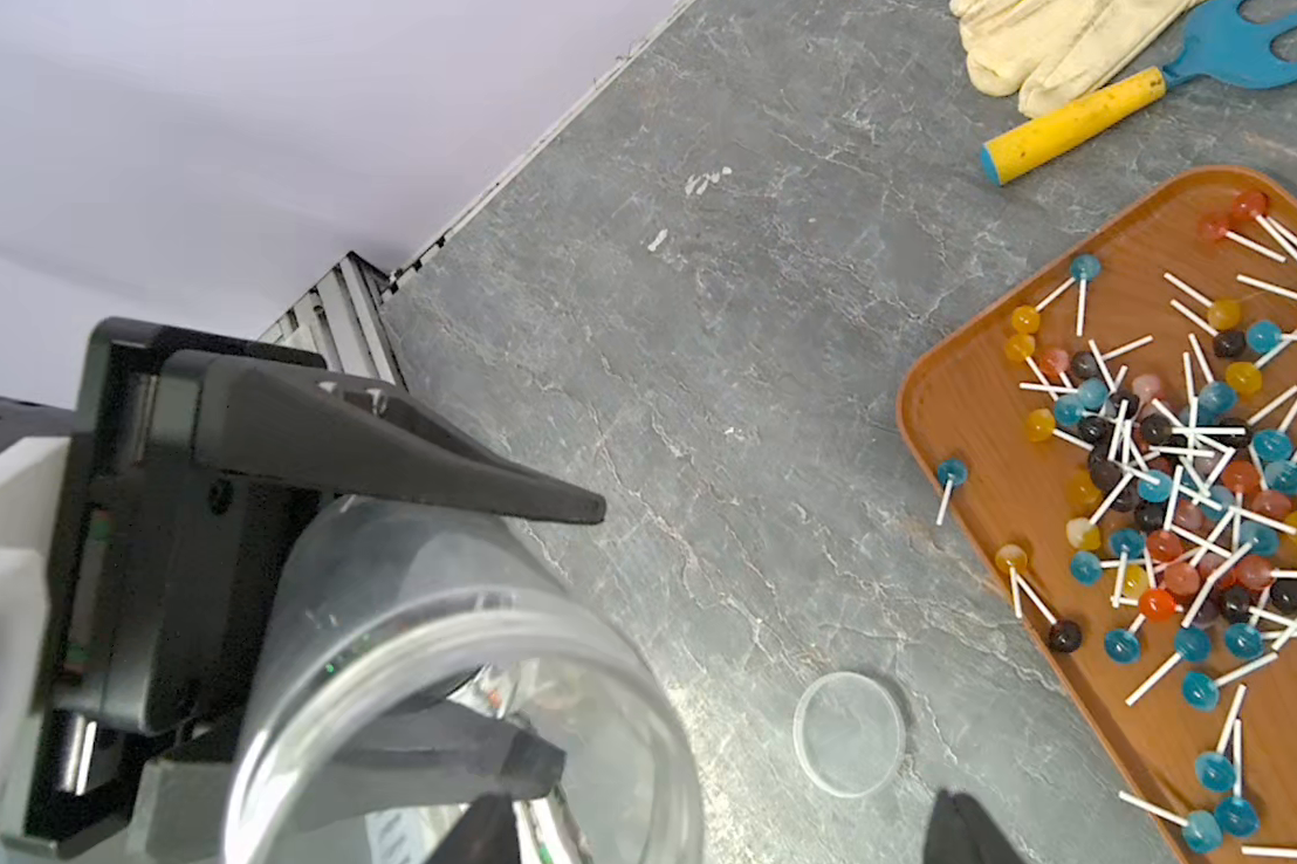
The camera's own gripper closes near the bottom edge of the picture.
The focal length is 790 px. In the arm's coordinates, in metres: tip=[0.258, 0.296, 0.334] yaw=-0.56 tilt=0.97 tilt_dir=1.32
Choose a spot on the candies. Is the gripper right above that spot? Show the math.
Candies: at (1262, 518)
Going straight down, the gripper lands at: (998, 812)
Offset right in the picture ≈ 0.129 m
Offset up in the picture ≈ 0.111 m
Picture right, in the arm's axes = (cos(yaw), sin(yaw)) = (cos(-0.56), sin(-0.56)) = (0.847, -0.531)
Picture up, in the arm's axes = (-sin(yaw), cos(yaw)) = (0.531, 0.847)
Move = offset right × picture right + offset up × picture up = 0.129 × (0.847, -0.531) + 0.111 × (0.531, 0.847) = (0.168, 0.026) m
Goal = tip + move = (0.258, 0.296) + (0.168, 0.026) = (0.426, 0.322) m
Length of the move = √(0.168² + 0.026²) = 0.170 m
Lined up (within 0.02 m)? 0.170 ≥ 0.02, so no
